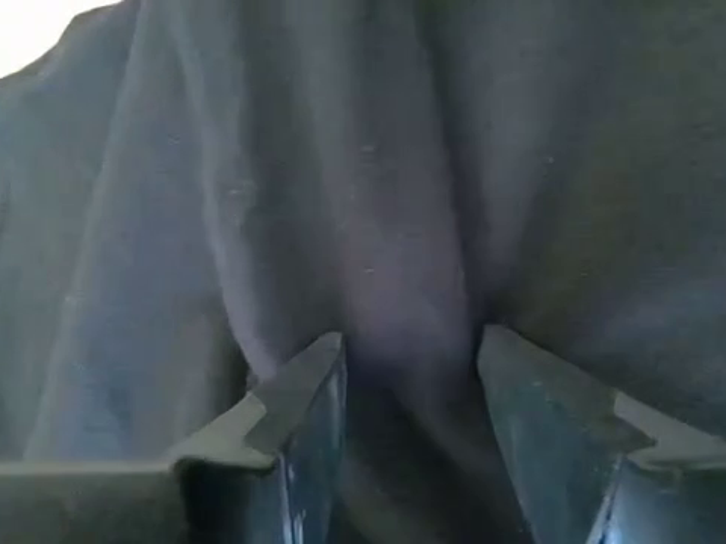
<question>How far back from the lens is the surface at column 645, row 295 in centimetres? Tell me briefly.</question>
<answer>Estimated at 8.9cm.</answer>
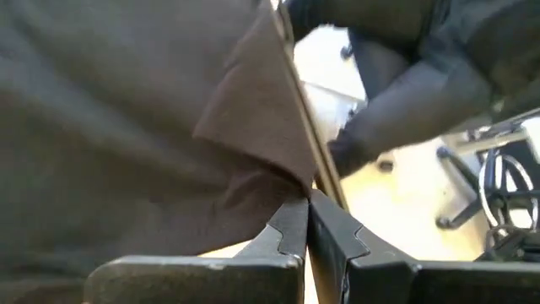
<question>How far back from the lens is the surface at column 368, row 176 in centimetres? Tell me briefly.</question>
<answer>Estimated at 129.2cm.</answer>
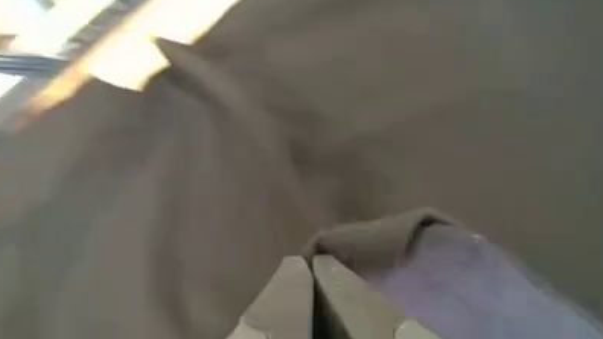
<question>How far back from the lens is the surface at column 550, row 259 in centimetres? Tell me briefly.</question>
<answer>Estimated at 24.1cm.</answer>
